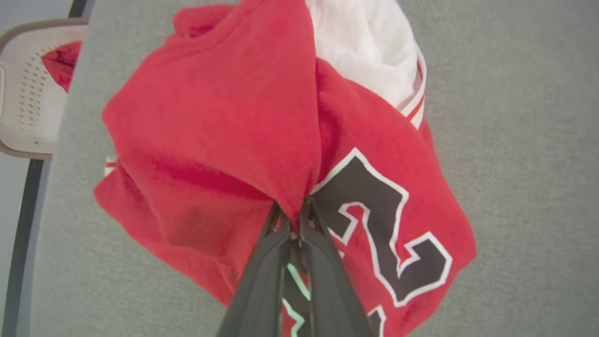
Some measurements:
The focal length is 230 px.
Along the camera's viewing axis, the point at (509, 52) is 6.9in out.
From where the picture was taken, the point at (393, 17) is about 6.1in away.
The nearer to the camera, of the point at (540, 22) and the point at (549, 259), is the point at (549, 259).
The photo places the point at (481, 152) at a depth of 6.5in.
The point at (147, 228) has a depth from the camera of 5.8in.
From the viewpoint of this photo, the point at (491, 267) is 6.2in away.
